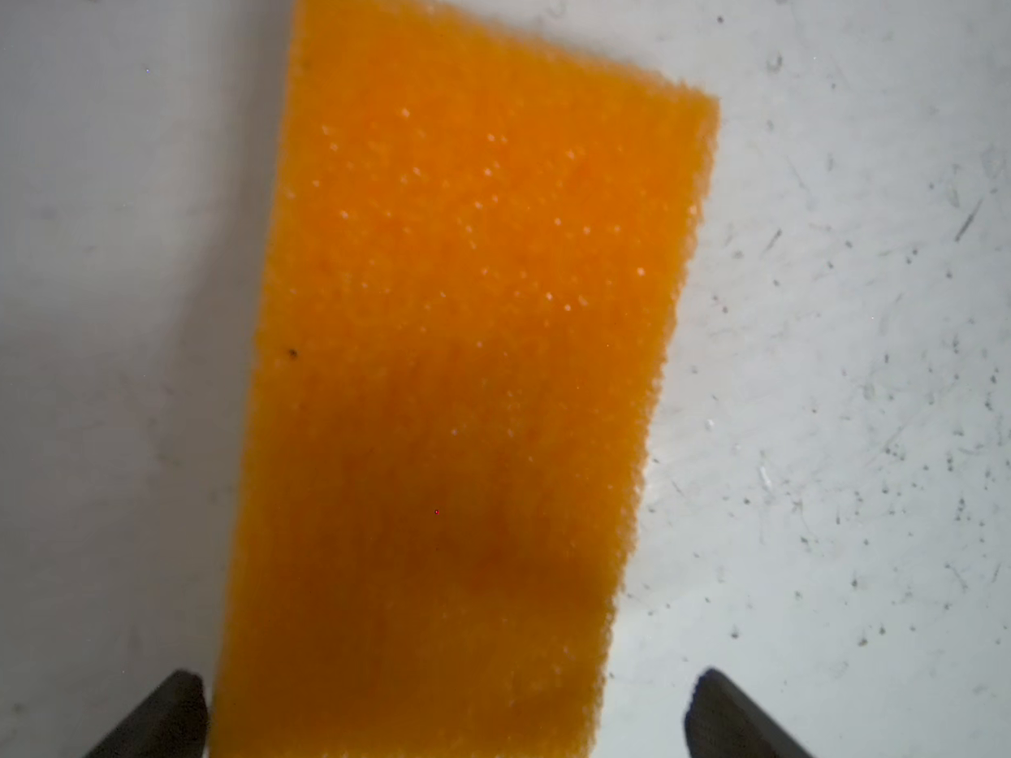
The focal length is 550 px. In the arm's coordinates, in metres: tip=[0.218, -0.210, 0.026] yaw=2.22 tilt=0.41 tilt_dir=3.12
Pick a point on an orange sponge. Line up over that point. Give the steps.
Orange sponge: at (491, 169)
Going straight down, the gripper lands at: (413, 633)
Error right in the image: about 0.012 m
Error up in the image: about 0.084 m
Image right, in the arm's axes = (cos(yaw), sin(yaw)) = (cos(2.22), sin(2.22)) = (-0.605, 0.797)
Image up, in the arm's axes = (-sin(yaw), cos(yaw)) = (-0.797, -0.605)
Move = error right * image right + error up * image up = 0.012 * (-0.605, 0.797) + 0.084 * (-0.797, -0.605) = (-0.074, -0.041) m
Target = tip + move = (0.218, -0.210) + (-0.074, -0.041) = (0.144, -0.251) m
Length of the move = sqrt((-0.074)^2 + (-0.041)^2) = 0.085 m
Lined up to begin with (within 0.02 m)? 0.085 >= 0.02, so no
